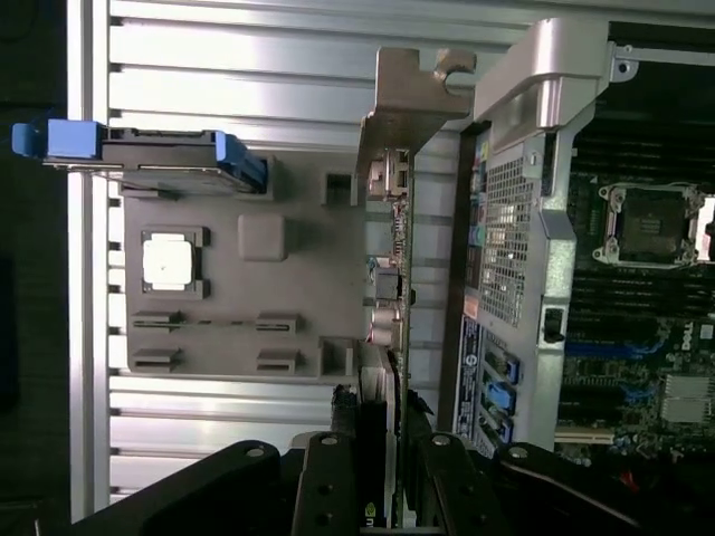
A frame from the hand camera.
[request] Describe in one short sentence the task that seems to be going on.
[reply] A robot gripper is handling a computer expansion card while assembling or disassembling a computer.
[request] For the log: distance between the open computer case seen at (520, 235) and the gpu seen at (397, 280)? No need to be exact. Reply in plain English.
[reply] A straight line from the open computer case seen at (520, 235) to the gpu seen at (397, 280) would be 7 inches long.
[request] Tell me if pixel (593, 389) is farther away than the open computer case seen at (520, 235). True or false?
[reply] True
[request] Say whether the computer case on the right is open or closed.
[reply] open
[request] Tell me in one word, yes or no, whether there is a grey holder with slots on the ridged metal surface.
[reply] Yes
